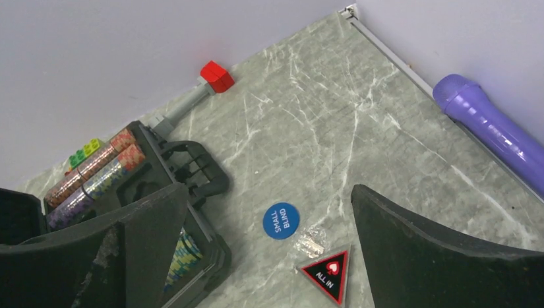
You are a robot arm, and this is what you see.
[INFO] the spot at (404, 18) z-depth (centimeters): 43
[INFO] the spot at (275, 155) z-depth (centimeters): 43
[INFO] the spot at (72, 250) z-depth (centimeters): 7
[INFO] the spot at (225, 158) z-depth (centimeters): 47
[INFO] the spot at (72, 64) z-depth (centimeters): 51
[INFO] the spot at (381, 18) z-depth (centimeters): 50
